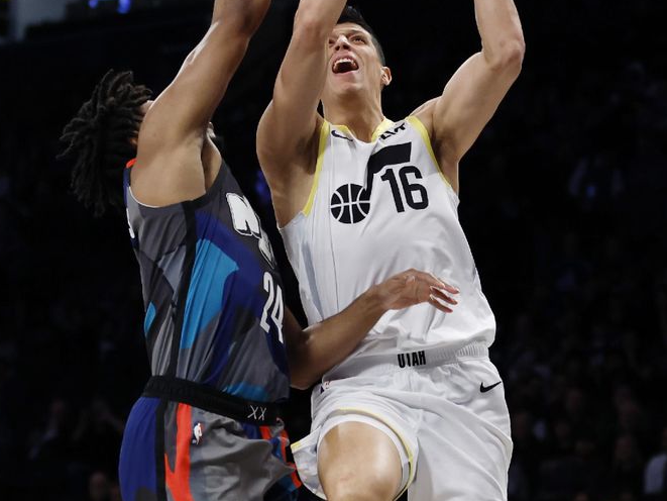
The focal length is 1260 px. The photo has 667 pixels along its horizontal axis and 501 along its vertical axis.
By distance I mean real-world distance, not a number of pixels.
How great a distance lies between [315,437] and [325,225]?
772 mm

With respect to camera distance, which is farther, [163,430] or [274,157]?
[274,157]

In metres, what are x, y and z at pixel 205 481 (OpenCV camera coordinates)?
(-0.40, 0.71, 3.93)

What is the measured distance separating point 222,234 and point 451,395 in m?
1.04

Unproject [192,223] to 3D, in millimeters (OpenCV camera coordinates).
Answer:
(-454, -86, 4062)

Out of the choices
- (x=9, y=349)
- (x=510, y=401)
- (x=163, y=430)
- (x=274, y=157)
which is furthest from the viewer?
(x=9, y=349)

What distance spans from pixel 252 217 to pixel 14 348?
11.1 m

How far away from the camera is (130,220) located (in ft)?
13.6

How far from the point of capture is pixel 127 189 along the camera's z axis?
4.12m

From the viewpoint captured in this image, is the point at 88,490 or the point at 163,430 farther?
the point at 88,490

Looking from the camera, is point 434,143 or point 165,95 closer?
point 165,95

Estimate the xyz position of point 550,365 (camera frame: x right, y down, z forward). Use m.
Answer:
(1.86, 0.98, 10.90)

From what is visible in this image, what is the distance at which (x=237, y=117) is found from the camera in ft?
50.7

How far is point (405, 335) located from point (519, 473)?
5.50 meters

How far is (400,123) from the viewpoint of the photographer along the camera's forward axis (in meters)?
4.89

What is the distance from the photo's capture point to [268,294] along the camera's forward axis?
4169 millimetres

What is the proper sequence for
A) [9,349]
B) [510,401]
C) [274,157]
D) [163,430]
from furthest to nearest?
[9,349] > [510,401] > [274,157] > [163,430]

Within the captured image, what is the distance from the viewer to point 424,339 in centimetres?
454

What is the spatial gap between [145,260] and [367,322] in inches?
32.0

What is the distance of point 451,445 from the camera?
14.5ft

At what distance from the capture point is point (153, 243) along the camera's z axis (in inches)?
161

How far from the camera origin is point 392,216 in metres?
4.59

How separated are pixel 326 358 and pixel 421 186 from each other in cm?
72
